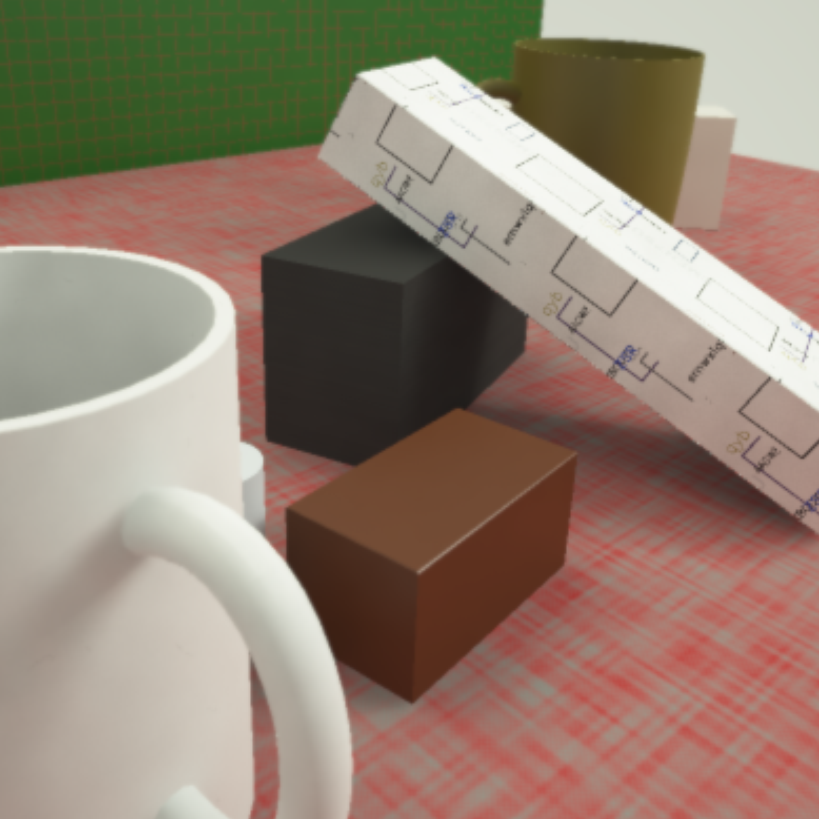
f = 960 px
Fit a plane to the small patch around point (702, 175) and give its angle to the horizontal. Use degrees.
90
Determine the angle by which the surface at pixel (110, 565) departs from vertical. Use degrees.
0
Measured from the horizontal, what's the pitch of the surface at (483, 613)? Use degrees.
90
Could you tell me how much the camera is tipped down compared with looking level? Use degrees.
27
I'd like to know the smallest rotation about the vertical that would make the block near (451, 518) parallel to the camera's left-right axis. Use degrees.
52
